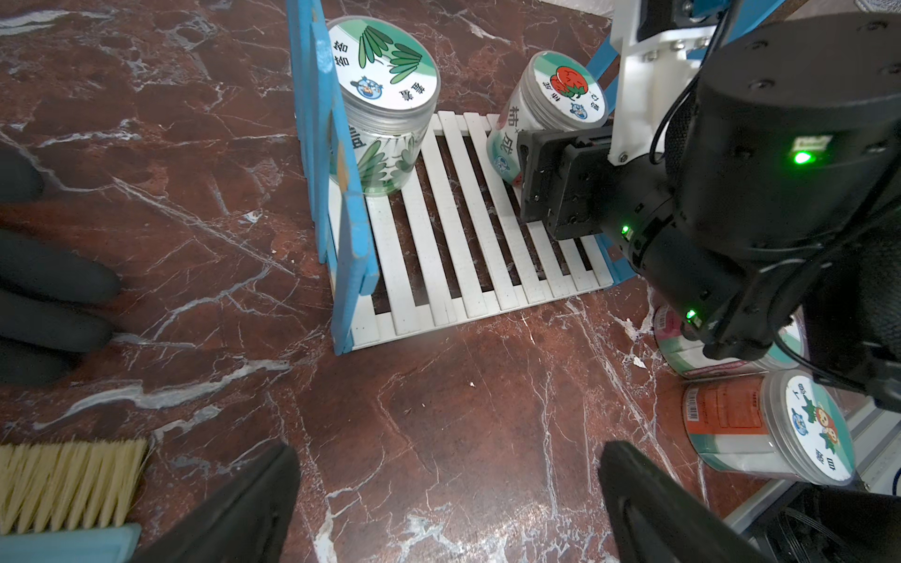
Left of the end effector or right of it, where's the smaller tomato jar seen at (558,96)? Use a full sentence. To grasp the smaller tomato jar seen at (558,96), the jaws have to slide right.
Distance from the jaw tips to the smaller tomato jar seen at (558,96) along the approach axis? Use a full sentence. Looking down the gripper's axis, the fingertips are behind the smaller tomato jar seen at (558,96) by 24.0 centimetres.
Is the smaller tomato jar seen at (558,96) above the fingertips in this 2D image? Yes.
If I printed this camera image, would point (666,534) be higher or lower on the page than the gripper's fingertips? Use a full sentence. Point (666,534) is lower in the camera image.
